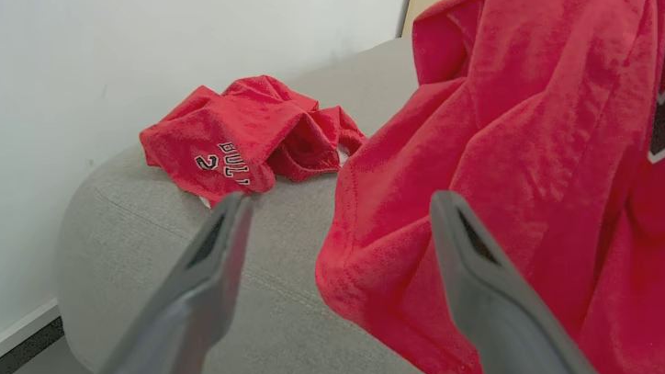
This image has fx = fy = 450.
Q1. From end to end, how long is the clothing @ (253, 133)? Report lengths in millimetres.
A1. 207 millimetres.

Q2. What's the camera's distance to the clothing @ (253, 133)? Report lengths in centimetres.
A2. 40.9 centimetres.

